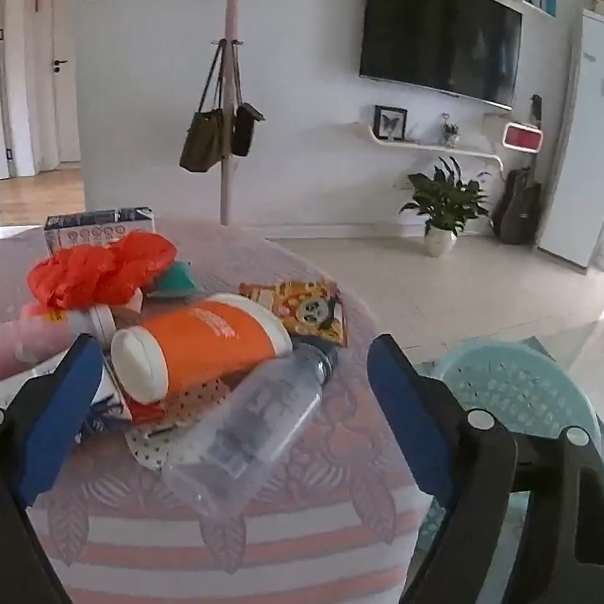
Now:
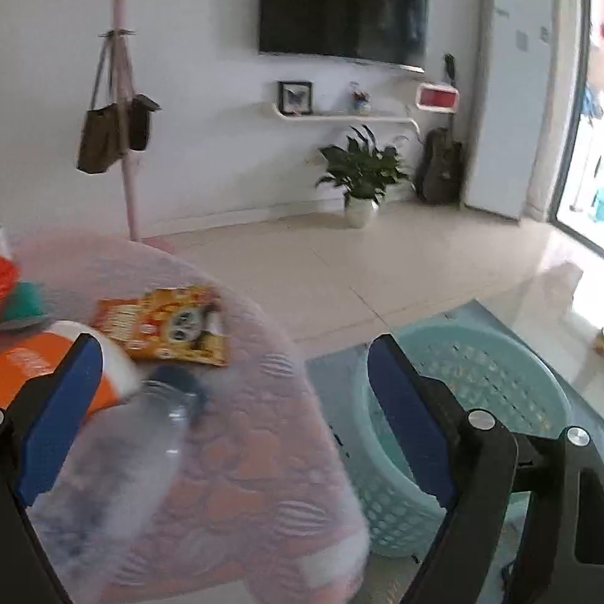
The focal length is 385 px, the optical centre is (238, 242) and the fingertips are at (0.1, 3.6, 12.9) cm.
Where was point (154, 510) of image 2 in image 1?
[290, 444]
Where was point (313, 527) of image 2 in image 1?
[402, 468]
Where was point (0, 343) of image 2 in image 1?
[156, 307]
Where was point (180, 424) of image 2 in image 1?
[318, 379]
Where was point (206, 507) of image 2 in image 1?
[328, 445]
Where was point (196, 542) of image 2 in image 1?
[319, 470]
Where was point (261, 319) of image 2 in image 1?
[370, 315]
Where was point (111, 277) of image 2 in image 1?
[246, 266]
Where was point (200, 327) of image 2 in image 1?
[327, 314]
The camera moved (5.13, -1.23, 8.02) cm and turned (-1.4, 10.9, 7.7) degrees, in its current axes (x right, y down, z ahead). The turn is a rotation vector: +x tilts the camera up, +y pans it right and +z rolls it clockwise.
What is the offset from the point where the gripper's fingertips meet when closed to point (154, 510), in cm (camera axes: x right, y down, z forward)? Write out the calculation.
Same point in image 1: (290, 444)
Lens distortion: too large to triangulate
Depth by eye: about 16.3 cm
Right of the camera: about -4.4 cm
Down from the camera: about 14.2 cm
From the fingertips = (right, down, depth) - fingertips = (-4.4, 14.2, 16.3) - (0.1, 3.6, 12.9) = (-4.5, 10.6, 3.4) cm
Would the fingertips close on that exact spot? no
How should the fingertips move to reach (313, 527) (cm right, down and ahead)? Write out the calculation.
Same point in image 1: (402, 468)
Lens distortion: too large to triangulate
Depth by eye: about 15.7 cm
Right of the camera: about 3.9 cm
Down from the camera: about 14.8 cm
From the fingertips = (right, down, depth) - fingertips = (3.9, 14.8, 15.7) - (0.1, 3.6, 12.9) = (3.8, 11.2, 2.8) cm
Would the fingertips close on that exact spot? no
